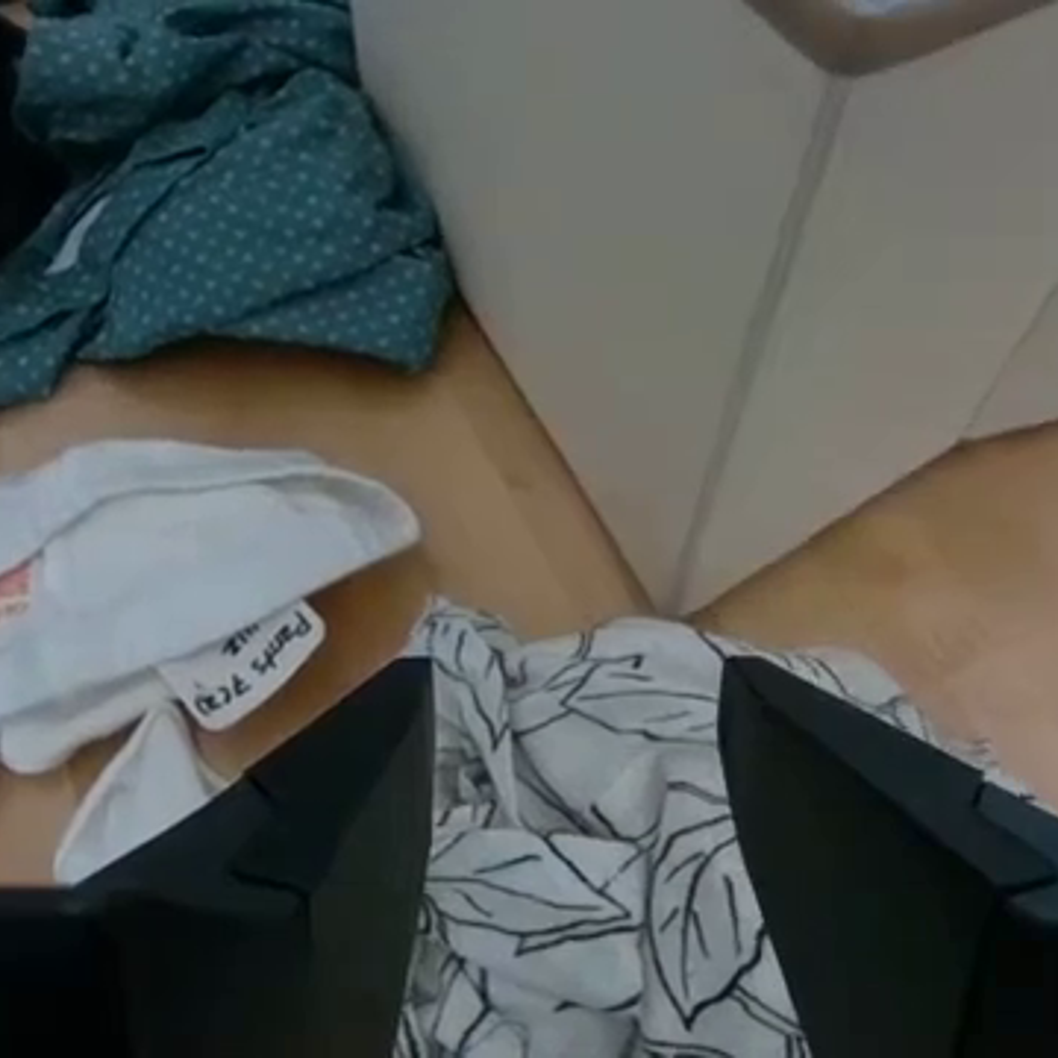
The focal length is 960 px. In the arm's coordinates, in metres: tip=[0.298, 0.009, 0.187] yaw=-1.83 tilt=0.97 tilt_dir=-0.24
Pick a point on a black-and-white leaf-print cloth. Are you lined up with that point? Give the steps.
Black-and-white leaf-print cloth: at (592, 953)
Going straight down, the gripper lands at: (546, 959)
Error right in the image ≈ 0.011 m
Error up in the image ≈ 0.001 m
Image right, in the arm's axes = (cos(yaw), sin(yaw)) = (cos(-1.83), sin(-1.83)) = (-0.256, -0.967)
Image up, in the arm's axes = (-sin(yaw), cos(yaw)) = (0.967, -0.256)
Move = error right × image right + error up × image up = 0.011 × (-0.256, -0.967) + 0.001 × (0.967, -0.256) = (-0.002, -0.011) m
Target = tip + move = (0.298, 0.009) + (-0.002, -0.011) = (0.296, -0.002) m
Distance to move = √((-0.002)² + (-0.011)²) = 0.011 m
Lined up (within 0.02 m)? 0.011 < 0.02, so yes
